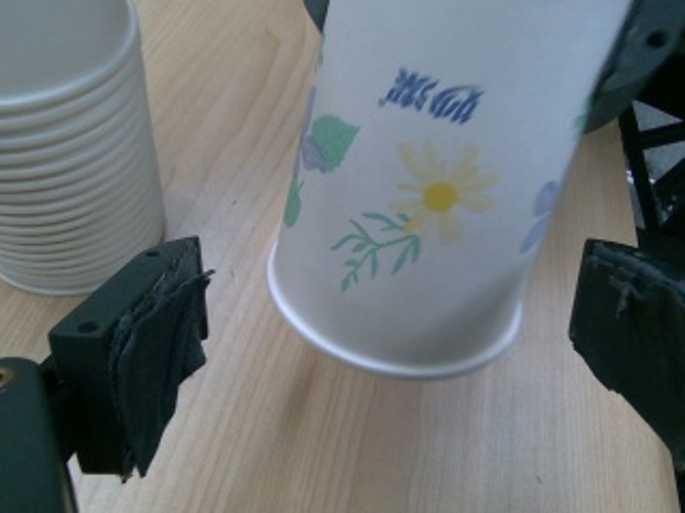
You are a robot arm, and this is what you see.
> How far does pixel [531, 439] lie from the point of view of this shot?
Approximately 19 cm.
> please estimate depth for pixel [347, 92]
That's 8 cm.
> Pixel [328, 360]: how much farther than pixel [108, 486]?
That's about 4 cm.
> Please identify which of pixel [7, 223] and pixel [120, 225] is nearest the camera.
It looks like pixel [7, 223] is nearer.
